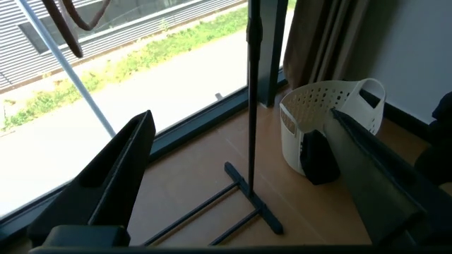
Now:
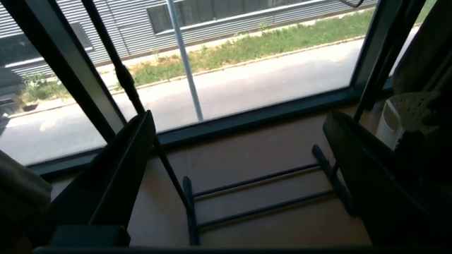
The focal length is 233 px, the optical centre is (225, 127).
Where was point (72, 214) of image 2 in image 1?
on the gripper
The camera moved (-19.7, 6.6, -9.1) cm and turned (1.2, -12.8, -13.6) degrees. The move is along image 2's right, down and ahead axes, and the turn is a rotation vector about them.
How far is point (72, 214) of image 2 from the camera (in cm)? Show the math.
In image 1: it moves with the camera, so can't triangulate
Depth by eye ≈ 12.7 cm
